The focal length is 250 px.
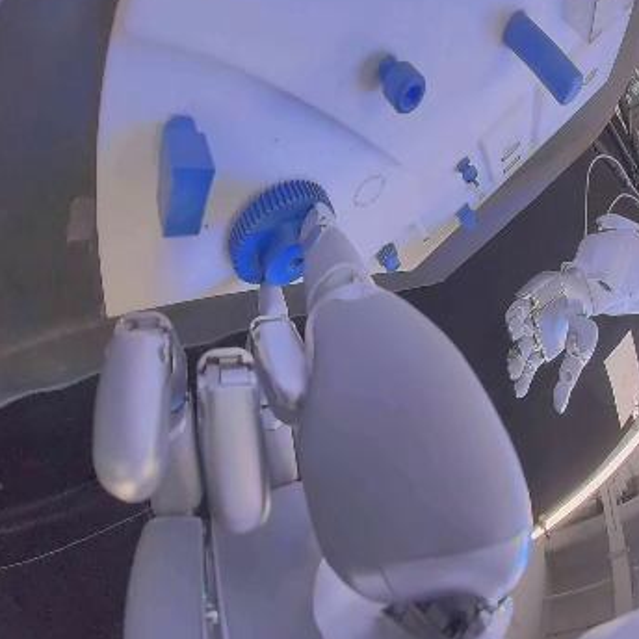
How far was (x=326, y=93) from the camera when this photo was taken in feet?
0.236

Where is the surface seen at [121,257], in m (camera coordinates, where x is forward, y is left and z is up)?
(0.091, 0.088, 0.022)

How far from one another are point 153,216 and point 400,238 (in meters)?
0.229

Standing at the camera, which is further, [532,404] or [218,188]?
[532,404]

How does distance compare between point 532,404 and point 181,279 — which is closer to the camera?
point 181,279

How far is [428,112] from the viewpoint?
0.324 feet

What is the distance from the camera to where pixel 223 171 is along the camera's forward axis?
0.091 meters

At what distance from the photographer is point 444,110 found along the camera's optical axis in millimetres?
101

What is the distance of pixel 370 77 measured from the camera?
0.072 metres

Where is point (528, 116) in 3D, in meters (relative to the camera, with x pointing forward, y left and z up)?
(0.146, -0.182, 0.149)

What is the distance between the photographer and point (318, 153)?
0.108 metres

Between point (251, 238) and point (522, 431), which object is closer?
point (251, 238)

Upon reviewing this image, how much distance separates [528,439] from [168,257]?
123.6 centimetres

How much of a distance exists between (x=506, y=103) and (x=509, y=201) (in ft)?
1.136

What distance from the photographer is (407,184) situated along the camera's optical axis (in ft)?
0.559

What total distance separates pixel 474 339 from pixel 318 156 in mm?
1004

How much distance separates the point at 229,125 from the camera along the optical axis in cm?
7.6

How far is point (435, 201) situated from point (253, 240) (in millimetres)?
190

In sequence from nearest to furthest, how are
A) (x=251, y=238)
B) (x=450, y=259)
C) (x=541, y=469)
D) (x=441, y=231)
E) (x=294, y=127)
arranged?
1. (x=294, y=127)
2. (x=251, y=238)
3. (x=441, y=231)
4. (x=450, y=259)
5. (x=541, y=469)

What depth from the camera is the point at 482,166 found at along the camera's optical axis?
19.7 cm

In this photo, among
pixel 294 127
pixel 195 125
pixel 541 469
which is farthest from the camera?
pixel 541 469

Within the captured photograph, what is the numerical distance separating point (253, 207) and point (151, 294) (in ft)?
0.231

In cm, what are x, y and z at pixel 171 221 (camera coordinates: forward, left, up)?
(6.5, 4.4, 2.3)
